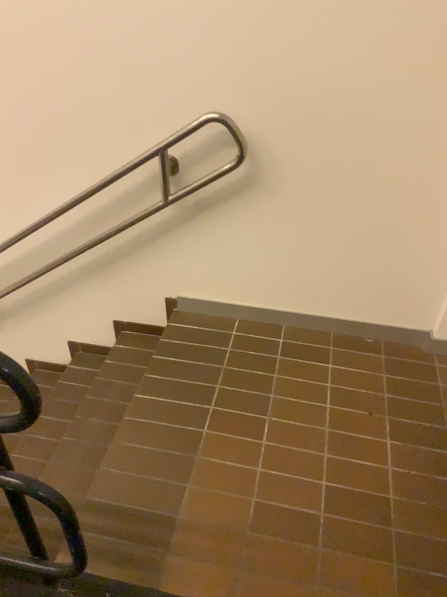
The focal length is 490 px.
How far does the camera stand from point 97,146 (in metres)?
1.86

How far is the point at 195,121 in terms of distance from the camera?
171cm

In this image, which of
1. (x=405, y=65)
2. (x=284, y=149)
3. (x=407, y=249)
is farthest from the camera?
(x=407, y=249)

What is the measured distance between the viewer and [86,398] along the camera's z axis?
2.15 metres

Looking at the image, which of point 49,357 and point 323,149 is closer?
point 323,149

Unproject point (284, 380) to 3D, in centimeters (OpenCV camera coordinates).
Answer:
(24, 34, 190)

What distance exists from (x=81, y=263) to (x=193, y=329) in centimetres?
59

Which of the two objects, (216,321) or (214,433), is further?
(216,321)

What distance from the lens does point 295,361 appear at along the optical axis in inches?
78.2

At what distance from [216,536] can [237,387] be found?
1.90 feet

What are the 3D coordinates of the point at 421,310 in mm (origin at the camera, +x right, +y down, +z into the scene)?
(802, 73, 1986)

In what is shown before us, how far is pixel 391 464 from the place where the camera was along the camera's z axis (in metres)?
1.61

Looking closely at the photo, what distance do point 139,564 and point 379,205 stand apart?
1373 millimetres

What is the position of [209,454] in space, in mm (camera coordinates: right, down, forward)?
(-43, 537, 1628)

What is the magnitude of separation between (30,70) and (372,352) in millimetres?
1683

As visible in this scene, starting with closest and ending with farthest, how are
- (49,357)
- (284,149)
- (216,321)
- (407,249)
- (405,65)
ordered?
1. (405,65)
2. (284,149)
3. (407,249)
4. (216,321)
5. (49,357)

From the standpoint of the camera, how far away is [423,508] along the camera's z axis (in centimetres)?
149

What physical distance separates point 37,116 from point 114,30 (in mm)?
462

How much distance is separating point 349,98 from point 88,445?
5.04ft

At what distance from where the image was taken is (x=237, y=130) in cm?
170

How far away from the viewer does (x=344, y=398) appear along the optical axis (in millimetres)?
1838

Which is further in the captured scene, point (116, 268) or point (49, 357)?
point (49, 357)

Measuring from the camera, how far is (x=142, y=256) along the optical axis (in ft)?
6.98
